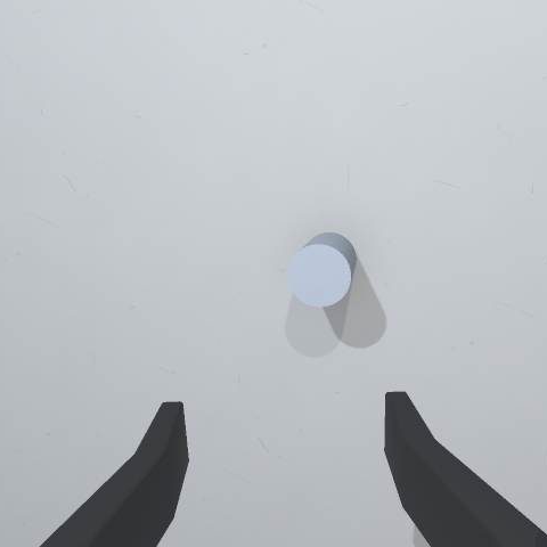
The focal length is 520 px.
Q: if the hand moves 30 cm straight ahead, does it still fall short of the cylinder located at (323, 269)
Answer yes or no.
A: No.
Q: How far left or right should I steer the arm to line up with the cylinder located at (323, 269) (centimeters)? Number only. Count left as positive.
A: -2.9
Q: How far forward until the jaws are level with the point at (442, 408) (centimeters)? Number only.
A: 23.5
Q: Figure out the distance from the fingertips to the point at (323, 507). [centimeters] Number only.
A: 34.5
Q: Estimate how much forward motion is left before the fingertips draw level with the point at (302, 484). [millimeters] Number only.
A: 250
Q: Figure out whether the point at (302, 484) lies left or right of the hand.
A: right
